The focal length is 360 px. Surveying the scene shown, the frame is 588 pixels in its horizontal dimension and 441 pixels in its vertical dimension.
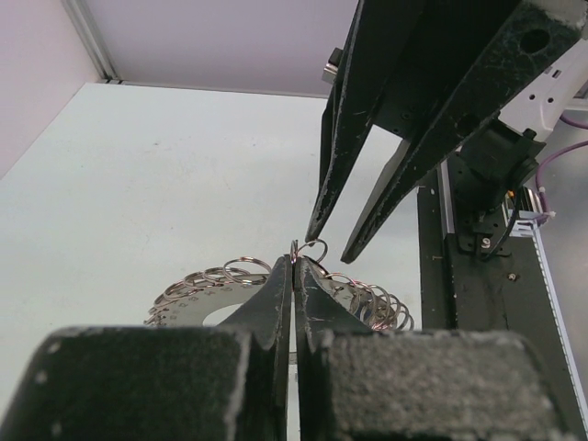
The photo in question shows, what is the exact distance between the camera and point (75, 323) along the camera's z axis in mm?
459

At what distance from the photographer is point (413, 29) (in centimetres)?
12.3

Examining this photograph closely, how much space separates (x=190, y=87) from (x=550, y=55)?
0.800 m

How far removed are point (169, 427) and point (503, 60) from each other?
0.451 ft

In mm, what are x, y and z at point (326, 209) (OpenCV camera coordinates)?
(14, -7, 175)

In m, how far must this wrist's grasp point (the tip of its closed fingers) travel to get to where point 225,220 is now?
0.413

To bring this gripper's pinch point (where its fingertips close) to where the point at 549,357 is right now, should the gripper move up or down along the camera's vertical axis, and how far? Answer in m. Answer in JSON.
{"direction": "down", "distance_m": 0.137}

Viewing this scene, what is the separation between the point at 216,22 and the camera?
0.710 meters

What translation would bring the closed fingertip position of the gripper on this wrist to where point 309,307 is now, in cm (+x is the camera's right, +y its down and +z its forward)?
(0.5, 0.4, -5.7)

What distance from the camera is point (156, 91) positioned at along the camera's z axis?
29.80 inches

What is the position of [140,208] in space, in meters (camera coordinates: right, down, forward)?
(-0.250, -0.024, 0.568)

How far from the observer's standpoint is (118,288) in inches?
19.17

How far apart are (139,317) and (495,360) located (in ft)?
1.621

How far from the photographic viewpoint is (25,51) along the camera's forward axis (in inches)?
24.93

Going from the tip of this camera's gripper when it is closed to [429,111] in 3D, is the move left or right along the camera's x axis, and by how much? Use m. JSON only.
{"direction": "right", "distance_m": 0.055}

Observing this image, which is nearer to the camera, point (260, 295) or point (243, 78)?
point (260, 295)

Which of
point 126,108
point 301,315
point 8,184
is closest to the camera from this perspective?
point 301,315

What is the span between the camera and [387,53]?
0.413 ft

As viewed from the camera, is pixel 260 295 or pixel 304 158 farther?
pixel 304 158

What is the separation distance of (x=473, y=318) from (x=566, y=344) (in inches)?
4.14

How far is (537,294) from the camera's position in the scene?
45.3 centimetres

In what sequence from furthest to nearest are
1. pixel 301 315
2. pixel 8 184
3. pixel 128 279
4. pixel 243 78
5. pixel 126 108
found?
pixel 243 78
pixel 126 108
pixel 8 184
pixel 128 279
pixel 301 315

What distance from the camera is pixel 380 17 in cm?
11.9

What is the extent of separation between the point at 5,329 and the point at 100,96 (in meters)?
0.503

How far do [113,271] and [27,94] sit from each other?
409mm

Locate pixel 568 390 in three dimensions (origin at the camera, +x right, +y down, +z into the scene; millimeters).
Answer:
(295, 183, 388)

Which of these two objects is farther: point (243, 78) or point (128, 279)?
point (243, 78)
